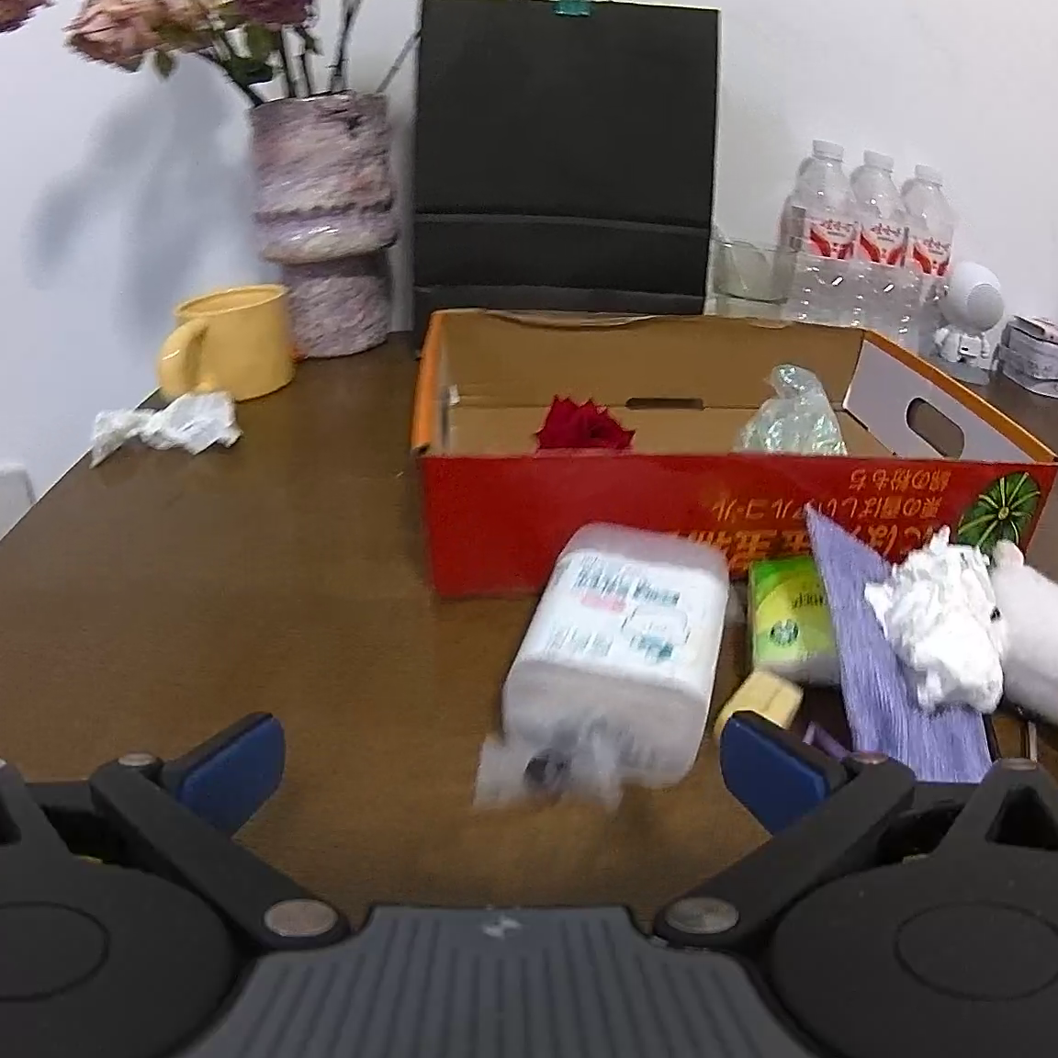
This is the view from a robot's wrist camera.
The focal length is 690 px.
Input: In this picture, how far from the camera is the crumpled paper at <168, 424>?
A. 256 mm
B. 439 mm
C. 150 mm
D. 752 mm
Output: B
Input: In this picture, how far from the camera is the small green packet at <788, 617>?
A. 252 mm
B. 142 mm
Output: A
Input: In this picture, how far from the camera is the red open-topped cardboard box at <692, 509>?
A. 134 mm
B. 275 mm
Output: B
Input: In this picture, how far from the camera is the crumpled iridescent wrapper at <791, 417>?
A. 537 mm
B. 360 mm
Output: B
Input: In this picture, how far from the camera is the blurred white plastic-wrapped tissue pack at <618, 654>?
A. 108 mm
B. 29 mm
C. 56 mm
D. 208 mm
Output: D
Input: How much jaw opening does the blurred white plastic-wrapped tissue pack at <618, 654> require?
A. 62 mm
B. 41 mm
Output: A
